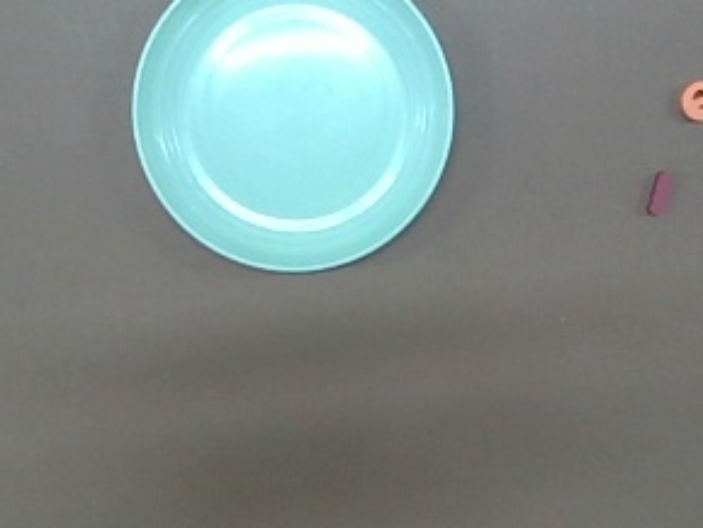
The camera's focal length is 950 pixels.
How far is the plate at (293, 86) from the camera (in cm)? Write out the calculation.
Physical size ≈ 19.7 cm
Edge pixels: (150, 182), (435, 39)
Size in the image = √((435 - 150)² + (182 - 39)²) = 319 px
Depth = focal length · physical size / size in the image = 950 · 19.7 / 319 = 58.7 cm
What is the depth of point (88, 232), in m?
0.61
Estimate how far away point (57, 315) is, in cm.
61.9
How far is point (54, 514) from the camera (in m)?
0.64
